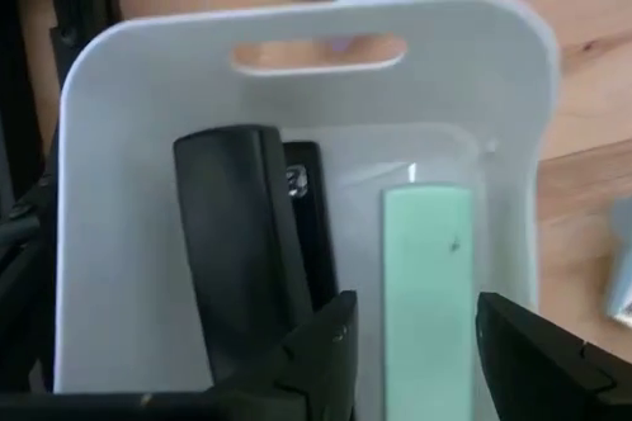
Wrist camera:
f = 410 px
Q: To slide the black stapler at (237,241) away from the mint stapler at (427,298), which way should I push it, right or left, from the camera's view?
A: left
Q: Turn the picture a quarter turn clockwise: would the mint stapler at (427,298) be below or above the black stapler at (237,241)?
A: below
